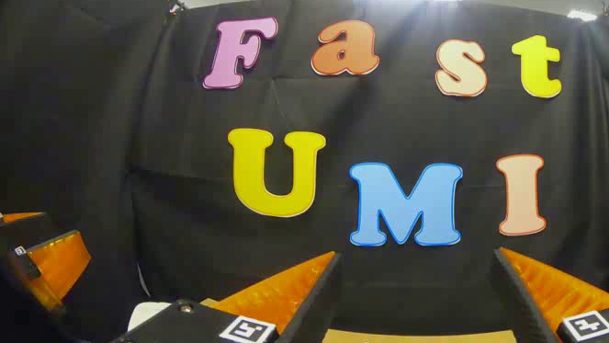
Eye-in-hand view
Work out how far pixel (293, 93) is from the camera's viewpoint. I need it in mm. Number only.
956

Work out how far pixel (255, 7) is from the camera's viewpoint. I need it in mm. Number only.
1004

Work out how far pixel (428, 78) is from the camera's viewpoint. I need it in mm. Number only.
846

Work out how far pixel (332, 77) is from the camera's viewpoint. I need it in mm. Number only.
921

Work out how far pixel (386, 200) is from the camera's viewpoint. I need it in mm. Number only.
872

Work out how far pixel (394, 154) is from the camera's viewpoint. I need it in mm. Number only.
869

